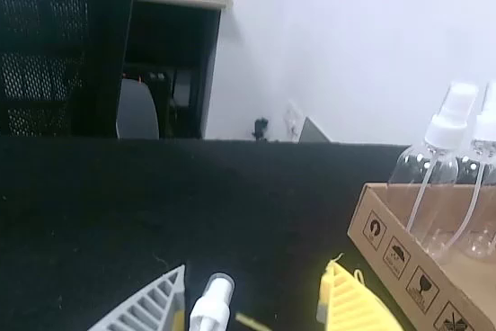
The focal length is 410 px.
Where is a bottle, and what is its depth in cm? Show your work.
Position in the image: (428, 164)
Edges: (410, 146), (458, 169)
Apparent size = √((458 − 410)² + (169 − 146)²) = 53 px
Physical size ≈ 4.0 cm
Depth = focal length × physical size / apparent size = 410 × 4.0 / 53 = 30.9 cm
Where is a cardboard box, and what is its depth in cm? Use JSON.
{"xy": [467, 305], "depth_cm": 23.6}
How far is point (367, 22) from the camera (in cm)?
122.1
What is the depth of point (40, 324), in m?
0.246
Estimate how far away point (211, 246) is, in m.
0.326
